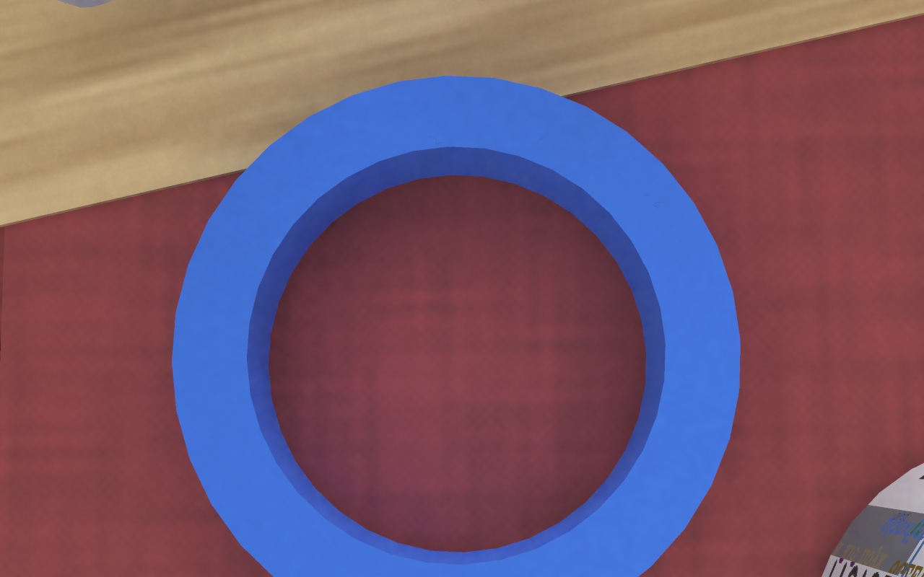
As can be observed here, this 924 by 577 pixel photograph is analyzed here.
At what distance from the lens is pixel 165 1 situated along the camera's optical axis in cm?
25.3

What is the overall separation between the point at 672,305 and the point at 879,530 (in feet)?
0.18

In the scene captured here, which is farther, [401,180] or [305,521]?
[401,180]

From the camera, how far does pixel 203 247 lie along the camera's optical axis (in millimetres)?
222

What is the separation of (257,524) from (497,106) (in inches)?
3.46

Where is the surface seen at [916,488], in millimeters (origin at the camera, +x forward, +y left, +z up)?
(221, -83, -37)

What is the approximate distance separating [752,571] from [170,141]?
0.15 metres

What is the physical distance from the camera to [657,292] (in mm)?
220

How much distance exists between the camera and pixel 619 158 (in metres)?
0.22

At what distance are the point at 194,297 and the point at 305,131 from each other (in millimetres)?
37

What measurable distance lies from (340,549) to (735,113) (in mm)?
120

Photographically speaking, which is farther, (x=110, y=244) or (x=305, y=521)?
(x=110, y=244)

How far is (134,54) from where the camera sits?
25.1 centimetres

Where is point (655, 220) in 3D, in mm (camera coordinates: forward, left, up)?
(222, -35, 13)

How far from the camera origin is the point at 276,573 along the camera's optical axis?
21.4 cm

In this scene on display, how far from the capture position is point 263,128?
0.818ft

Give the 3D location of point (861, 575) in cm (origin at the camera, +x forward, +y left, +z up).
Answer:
(21.3, -7.0, -5.1)

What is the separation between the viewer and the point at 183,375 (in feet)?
0.72

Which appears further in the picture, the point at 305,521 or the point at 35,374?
the point at 35,374

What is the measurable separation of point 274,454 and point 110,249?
0.200 ft

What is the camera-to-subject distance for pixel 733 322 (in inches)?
8.64
